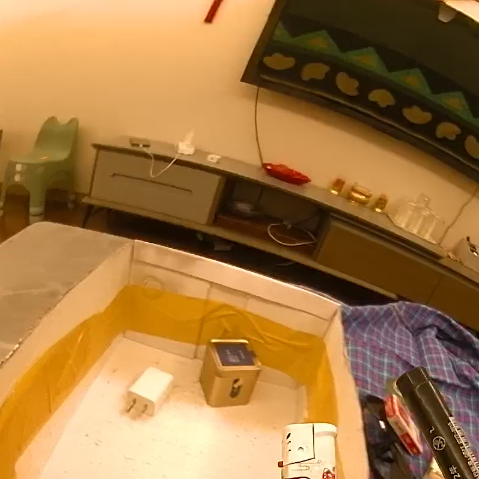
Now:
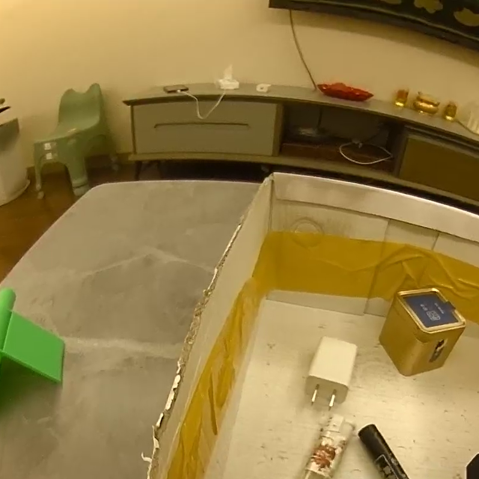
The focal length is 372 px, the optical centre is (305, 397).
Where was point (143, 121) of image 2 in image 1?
[103, 167]
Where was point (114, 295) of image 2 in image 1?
[22, 313]
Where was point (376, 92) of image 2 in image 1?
[314, 178]
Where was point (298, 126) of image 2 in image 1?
[237, 200]
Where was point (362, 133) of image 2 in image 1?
[294, 215]
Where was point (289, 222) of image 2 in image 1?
[141, 278]
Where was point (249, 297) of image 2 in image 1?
[98, 328]
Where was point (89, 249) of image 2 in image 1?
[16, 274]
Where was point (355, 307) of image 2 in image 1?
[186, 351]
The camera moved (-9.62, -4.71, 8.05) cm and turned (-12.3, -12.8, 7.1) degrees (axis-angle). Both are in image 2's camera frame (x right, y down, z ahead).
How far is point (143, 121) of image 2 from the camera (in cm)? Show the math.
In image 1: (103, 167)
Lens distortion: too large to triangulate
Estimated depth ≈ 108.1 cm
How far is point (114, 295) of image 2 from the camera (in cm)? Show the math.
In image 1: (22, 313)
Lens distortion: too large to triangulate
Estimated depth ≈ 31.2 cm
